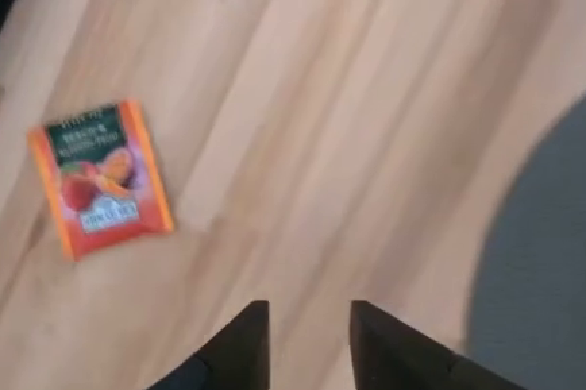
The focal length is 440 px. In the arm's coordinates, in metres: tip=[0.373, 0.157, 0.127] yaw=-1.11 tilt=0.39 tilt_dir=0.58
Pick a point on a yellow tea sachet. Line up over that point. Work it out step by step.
Yellow tea sachet: at (89, 147)
Where the gripper would land: (304, 291)
Error right in the image ≈ -0.118 m
Error up in the image ≈ 0.080 m
Image right, in the arm's axes = (cos(yaw), sin(yaw)) = (cos(-1.11), sin(-1.11)) = (0.445, -0.896)
Image up, in the arm's axes = (-sin(yaw), cos(yaw)) = (0.896, 0.445)
Move = error right × image right + error up × image up = -0.118 × (0.445, -0.896) + 0.080 × (0.896, 0.445) = (0.019, 0.141) m
Target = tip + move = (0.373, 0.157) + (0.019, 0.141) = (0.392, 0.298) m
Distance to move = √(0.019² + 0.141²) = 0.142 m
Lined up to begin with (within 0.02 m)? 0.142 ≥ 0.02, so no
